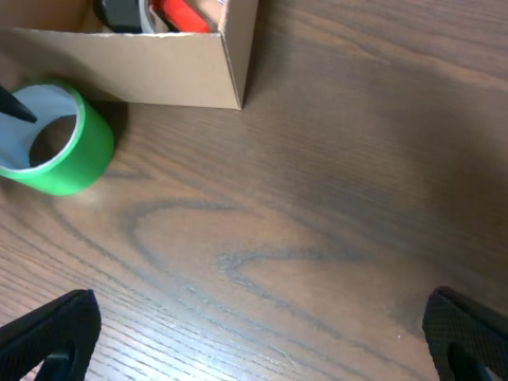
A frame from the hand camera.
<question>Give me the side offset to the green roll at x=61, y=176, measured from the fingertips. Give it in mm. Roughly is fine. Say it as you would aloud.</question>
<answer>One hundred sixty millimetres to the left</answer>
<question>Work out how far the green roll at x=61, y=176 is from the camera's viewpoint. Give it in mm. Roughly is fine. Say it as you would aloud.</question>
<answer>Two hundred seventy-four millimetres</answer>
